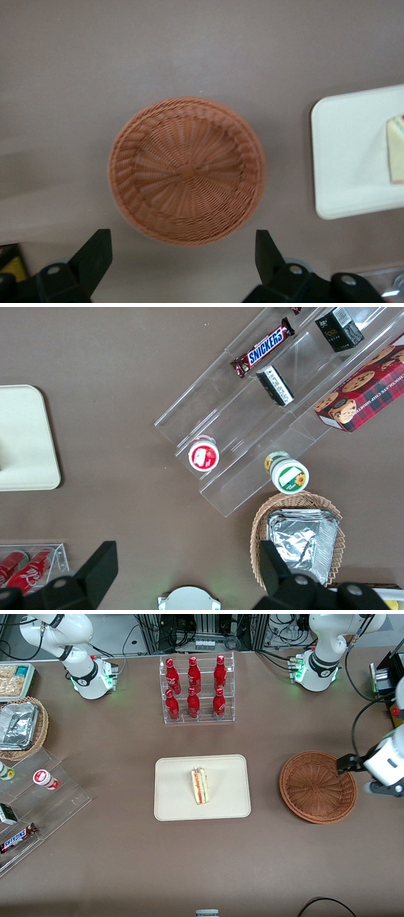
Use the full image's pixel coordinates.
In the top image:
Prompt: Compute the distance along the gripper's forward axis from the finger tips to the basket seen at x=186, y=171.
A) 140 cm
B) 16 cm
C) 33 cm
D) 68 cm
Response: C)

